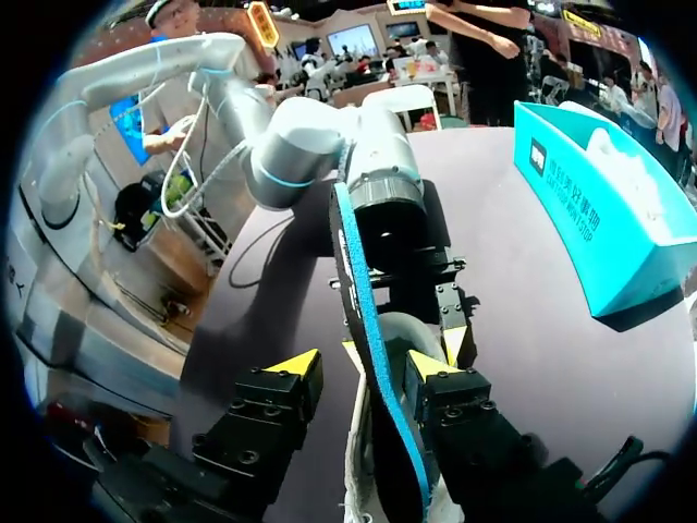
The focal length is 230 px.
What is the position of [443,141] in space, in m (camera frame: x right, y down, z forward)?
(0.208, -0.329, 0.504)

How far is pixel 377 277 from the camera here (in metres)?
0.22

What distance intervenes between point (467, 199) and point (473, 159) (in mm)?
155

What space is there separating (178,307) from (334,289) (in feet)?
6.60

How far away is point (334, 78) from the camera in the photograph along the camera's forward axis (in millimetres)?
2069

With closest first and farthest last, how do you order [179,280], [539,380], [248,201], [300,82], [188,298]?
[539,380] < [248,201] < [179,280] < [188,298] < [300,82]

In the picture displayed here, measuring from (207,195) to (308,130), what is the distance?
0.71 metres

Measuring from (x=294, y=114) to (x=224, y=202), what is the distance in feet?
2.22

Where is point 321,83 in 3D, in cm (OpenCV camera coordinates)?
(-50.3, -222.1, 206.7)

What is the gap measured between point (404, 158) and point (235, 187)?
748mm

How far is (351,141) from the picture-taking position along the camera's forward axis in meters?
0.26

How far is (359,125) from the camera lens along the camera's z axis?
0.27m

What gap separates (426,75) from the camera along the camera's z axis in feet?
5.14

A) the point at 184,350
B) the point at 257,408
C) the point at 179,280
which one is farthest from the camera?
the point at 179,280

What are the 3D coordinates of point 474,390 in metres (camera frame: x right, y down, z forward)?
(0.042, 0.046, 0.070)

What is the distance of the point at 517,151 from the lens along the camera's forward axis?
0.34 m

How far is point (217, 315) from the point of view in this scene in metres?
0.36

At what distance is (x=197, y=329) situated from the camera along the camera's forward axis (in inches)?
13.85

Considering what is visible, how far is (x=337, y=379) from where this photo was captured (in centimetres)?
23.6

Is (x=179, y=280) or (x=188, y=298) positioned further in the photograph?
(x=188, y=298)

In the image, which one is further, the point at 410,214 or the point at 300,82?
the point at 300,82

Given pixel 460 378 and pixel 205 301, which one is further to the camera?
pixel 205 301

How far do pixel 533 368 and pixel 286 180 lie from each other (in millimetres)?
375
